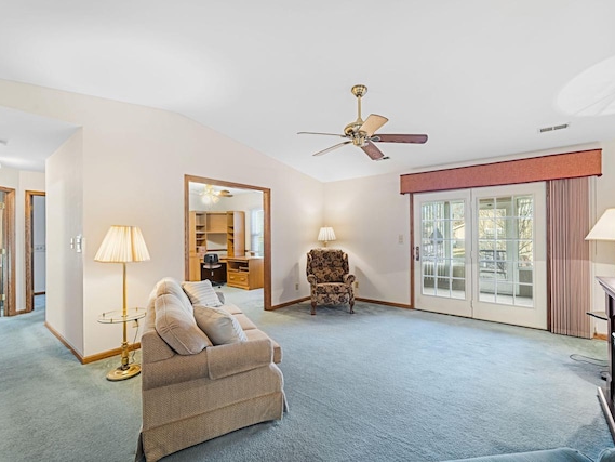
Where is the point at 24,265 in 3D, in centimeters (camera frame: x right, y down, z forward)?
(-482, 59, 538)

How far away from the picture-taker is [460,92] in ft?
9.86

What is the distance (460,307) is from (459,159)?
7.74ft

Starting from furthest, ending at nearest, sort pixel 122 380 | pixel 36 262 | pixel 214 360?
1. pixel 36 262
2. pixel 122 380
3. pixel 214 360

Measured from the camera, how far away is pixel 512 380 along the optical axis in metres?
2.75

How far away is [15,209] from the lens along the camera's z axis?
5268mm

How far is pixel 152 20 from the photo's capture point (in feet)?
7.41

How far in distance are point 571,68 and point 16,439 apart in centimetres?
502

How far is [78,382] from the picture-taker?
290cm

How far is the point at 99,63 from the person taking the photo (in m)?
2.79

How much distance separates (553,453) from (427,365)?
227 centimetres

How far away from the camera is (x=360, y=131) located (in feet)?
9.20

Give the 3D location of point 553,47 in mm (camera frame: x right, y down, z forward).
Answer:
(1885, -1404, 2267)

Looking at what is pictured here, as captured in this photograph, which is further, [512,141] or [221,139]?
[221,139]

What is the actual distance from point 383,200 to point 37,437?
17.2ft

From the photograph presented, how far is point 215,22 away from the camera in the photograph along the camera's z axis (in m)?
2.29

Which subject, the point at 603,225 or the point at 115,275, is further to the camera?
the point at 115,275

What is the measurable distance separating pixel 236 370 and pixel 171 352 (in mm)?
438

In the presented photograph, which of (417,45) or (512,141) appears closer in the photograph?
(417,45)

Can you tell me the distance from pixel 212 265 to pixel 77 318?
4423 millimetres

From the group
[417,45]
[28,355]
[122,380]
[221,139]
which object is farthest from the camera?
[221,139]

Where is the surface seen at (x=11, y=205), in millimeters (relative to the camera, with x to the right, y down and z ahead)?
(-4888, -429, 5226)

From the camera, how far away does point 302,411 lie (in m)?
2.35
